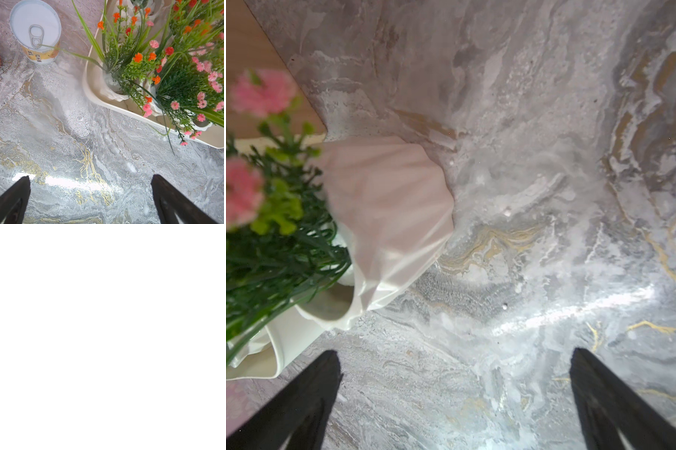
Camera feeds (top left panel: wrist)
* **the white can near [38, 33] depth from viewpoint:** 18 cm
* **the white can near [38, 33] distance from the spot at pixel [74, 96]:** 12 cm
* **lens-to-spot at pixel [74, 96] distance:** 26 cm
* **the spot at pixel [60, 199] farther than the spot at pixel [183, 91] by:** 5 cm
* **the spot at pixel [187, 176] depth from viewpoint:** 39 cm
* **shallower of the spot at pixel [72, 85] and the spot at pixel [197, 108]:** the spot at pixel [197, 108]
